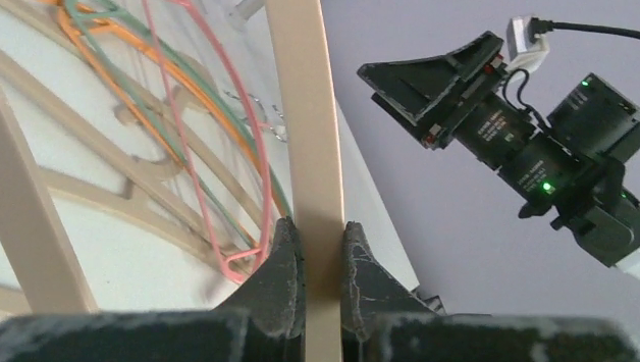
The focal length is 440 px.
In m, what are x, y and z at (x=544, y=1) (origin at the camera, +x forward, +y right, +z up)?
(0.787, 0.413, 0.330)

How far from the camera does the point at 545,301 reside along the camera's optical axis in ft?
2.559

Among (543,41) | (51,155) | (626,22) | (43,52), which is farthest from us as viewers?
(626,22)

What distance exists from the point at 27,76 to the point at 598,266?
843mm

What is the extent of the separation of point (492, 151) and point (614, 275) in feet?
1.672

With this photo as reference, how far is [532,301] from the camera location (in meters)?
0.791

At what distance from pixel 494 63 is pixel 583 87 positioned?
7.5 cm

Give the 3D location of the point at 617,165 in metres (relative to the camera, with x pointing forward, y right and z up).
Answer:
(0.366, 0.255, 0.013)

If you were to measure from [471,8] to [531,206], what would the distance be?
0.585 metres

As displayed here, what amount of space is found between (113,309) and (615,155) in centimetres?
42.0

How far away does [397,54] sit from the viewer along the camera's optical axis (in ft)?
3.012

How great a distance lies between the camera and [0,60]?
323mm

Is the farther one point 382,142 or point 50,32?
point 382,142

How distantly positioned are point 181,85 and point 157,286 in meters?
0.244

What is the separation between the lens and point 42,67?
1.192 ft

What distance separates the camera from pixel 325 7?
3.279 feet

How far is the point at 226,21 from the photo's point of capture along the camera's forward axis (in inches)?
24.42

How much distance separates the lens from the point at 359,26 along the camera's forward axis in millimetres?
960

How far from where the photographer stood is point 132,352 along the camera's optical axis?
1.30 inches

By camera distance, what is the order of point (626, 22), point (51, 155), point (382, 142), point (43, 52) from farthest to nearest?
1. point (382, 142)
2. point (626, 22)
3. point (43, 52)
4. point (51, 155)

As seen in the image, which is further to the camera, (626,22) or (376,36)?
(376,36)

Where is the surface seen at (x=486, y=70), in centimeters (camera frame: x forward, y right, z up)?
(38.7, 14.9, 9.9)
